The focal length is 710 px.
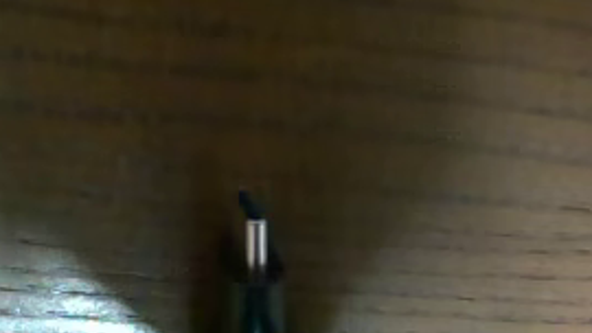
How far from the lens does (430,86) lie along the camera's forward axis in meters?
0.085

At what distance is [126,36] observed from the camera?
7.5cm

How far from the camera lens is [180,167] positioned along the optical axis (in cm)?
8.3

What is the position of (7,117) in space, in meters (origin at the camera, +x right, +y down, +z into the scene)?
(-0.032, -0.005, 0.076)

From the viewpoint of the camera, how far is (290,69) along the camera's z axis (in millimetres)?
81

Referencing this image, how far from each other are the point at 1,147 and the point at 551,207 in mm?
69

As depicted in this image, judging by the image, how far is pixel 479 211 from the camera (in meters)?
0.094

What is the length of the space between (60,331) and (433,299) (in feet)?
0.162

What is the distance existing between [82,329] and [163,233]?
0.017m

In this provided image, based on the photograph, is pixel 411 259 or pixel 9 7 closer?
pixel 9 7

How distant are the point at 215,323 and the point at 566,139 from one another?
0.050m

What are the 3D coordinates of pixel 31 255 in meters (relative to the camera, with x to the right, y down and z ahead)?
(-0.032, 0.011, 0.084)

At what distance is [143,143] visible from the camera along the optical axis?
0.081 meters

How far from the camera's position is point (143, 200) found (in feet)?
0.275

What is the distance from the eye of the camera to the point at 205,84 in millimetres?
79

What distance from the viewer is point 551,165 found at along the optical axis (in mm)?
93

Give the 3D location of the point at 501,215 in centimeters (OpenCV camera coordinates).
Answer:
(2.6, 0.6, 9.5)

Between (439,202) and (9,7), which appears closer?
(9,7)

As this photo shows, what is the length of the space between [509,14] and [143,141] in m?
0.044

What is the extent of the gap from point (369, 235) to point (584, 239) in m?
0.030
